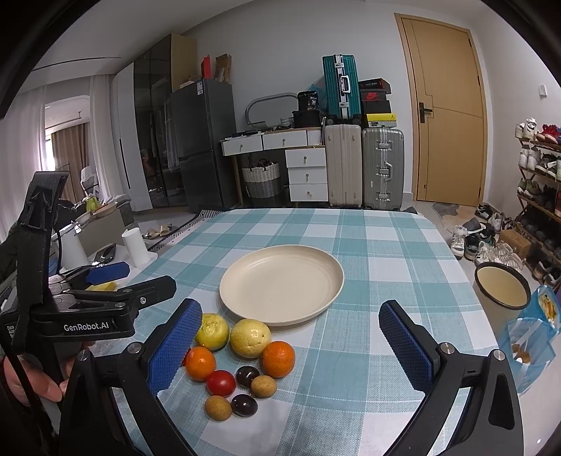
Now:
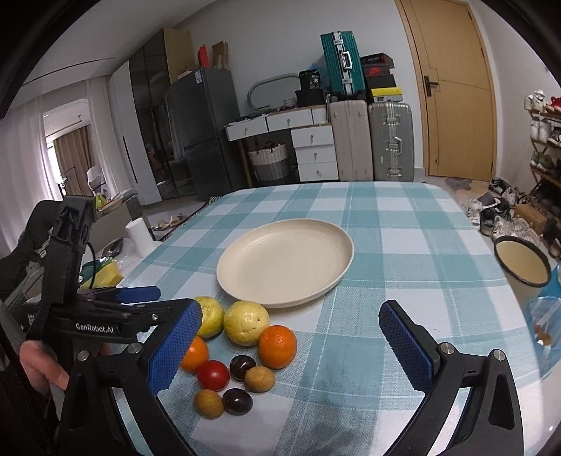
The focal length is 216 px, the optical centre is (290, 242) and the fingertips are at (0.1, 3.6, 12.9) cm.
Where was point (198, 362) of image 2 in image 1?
[207, 372]
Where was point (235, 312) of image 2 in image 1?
[242, 328]
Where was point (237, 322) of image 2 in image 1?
[244, 337]
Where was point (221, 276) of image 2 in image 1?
[224, 295]
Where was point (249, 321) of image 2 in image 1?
[254, 337]
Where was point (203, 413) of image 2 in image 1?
[212, 416]
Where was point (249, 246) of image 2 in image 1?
[248, 267]
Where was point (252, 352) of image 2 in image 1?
[254, 364]
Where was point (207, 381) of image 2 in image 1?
[216, 388]
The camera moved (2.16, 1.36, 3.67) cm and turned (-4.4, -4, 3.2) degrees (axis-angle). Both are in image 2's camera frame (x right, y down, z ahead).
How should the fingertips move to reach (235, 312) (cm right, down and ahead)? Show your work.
Same point in image 1: (242, 328)
Lens distortion: small
Corrected for the turn = (242, 328) rotated by (4.4, 4, -3.2) degrees = (263, 310)
Shift in x = 263 - 235 = 28 px
Pixels from centre = 263 - 290 = -27 px
Depth = (focal length × move right - pixels from centre × move ahead) / shift = (216 × 2.16 - (-27) × 3.67) / 28 = (466.56 - (-99.09)) / 28 = 565.65 / 28 = 20.2 cm
Right of the camera ≈ -5.5 cm
Down from the camera ≈ 6.9 cm
From the fingertips = (right, down, depth) - fingertips = (-5.5, 6.9, 20.2) - (0.1, 3.6, 12.9) = (-5.6, 3.3, 7.3) cm
If I closed now, would that point be between the fingertips? no
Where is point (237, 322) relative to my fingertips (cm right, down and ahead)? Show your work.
Same point in image 1: (244, 337)
Lens distortion: small
Corrected for the turn = (244, 337) rotated by (4.4, 4, -3.2) degrees = (265, 319)
Shift in x = 265 - 237 = 28 px
Pixels from centre = 265 - 290 = -25 px
Depth = (focal length × move right - pixels from centre × move ahead) / shift = (216 × 2.16 - (-25) × 3.67) / 28 = (466.56 - (-91.75)) / 28 = 558.31 / 28 = 19.9 cm
Right of the camera ≈ -5.3 cm
Down from the camera ≈ 7.9 cm
From the fingertips = (right, down, depth) - fingertips = (-5.3, 7.9, 19.9) - (0.1, 3.6, 12.9) = (-5.4, 4.3, 7.0) cm
If I closed now, would that point be between the fingertips? no
